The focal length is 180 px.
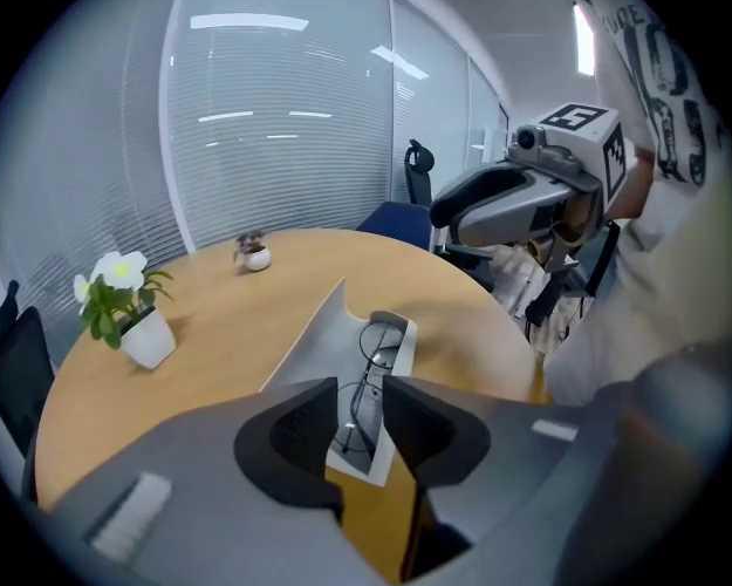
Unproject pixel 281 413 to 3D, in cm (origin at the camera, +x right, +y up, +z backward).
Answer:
(-3.0, -4.4, -5.3)

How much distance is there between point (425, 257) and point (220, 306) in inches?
17.68

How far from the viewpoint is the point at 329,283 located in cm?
31.9

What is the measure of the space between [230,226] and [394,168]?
3.216ft

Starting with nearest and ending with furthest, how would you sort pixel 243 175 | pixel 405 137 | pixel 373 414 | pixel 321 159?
1. pixel 373 414
2. pixel 243 175
3. pixel 321 159
4. pixel 405 137

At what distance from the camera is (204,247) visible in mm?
548

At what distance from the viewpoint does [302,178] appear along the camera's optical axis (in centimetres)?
69.4

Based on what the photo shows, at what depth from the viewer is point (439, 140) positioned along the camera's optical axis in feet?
3.629

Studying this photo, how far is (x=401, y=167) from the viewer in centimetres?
100.7

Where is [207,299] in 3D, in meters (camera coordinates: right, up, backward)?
(-0.302, -0.012, -0.269)

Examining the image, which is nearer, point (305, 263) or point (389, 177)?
point (305, 263)

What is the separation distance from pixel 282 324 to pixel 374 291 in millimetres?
153

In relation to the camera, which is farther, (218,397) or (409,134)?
(409,134)

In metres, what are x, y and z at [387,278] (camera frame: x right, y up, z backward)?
(0.040, 0.028, -0.334)

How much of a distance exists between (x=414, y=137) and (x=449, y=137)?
539 millimetres

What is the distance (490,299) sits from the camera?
27.9cm

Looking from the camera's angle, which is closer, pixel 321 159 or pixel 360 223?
pixel 321 159

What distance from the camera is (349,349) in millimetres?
191

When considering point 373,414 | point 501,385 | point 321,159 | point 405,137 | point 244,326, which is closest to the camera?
point 373,414

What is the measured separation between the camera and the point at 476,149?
1508 millimetres

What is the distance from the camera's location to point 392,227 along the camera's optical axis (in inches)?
31.74

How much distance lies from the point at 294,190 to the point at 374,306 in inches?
28.78

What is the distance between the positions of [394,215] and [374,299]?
0.672m
